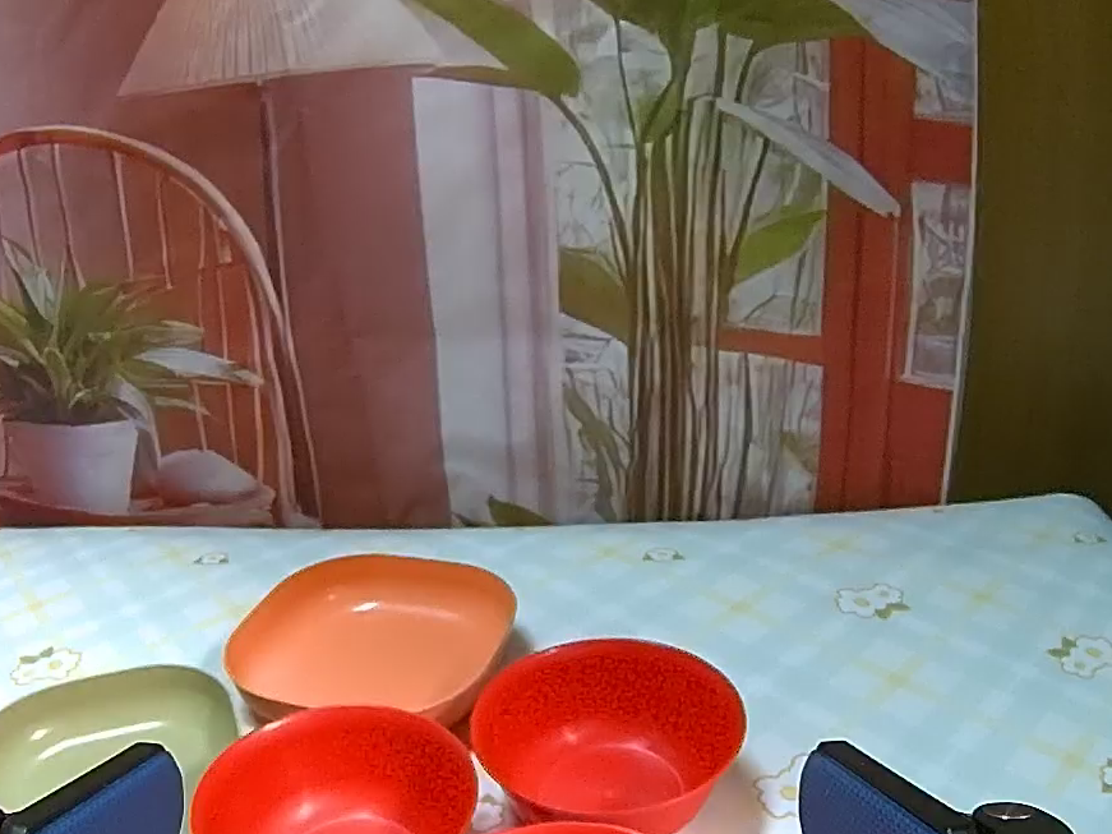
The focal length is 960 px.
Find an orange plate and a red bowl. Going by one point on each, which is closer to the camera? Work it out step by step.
Orange plate: at (404, 632), depth ≈ 54.0 cm
Red bowl: at (587, 729), depth ≈ 44.4 cm
Depths: 44.4 < 54.0
Answer: red bowl
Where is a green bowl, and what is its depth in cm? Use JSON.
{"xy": [41, 741], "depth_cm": 45.8}
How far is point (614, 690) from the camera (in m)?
0.441
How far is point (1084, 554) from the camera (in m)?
0.561
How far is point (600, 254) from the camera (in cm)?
64.1
